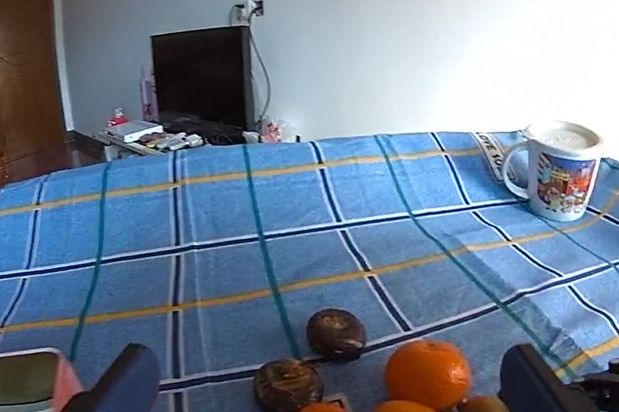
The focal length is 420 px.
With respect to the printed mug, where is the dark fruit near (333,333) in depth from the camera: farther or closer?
Closer
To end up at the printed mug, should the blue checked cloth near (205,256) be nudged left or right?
Right
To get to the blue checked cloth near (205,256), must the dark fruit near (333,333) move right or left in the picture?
Left
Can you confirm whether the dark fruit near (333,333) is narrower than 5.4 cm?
Yes
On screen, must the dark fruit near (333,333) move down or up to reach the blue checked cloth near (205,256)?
Up
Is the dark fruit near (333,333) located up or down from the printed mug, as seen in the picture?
Down
